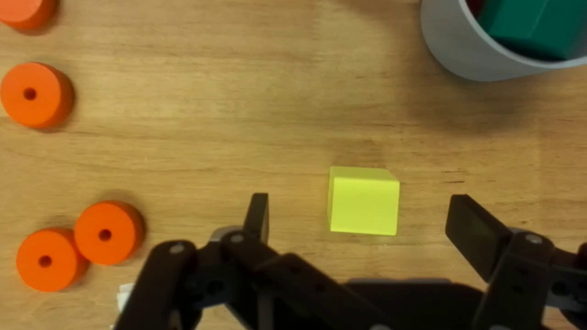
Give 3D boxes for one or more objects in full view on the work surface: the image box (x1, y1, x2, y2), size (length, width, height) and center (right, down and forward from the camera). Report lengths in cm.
yellow cube: [328, 166, 400, 236]; [3.5, 3.3, 3.3]; [3.6, 1.8, 18.5] cm

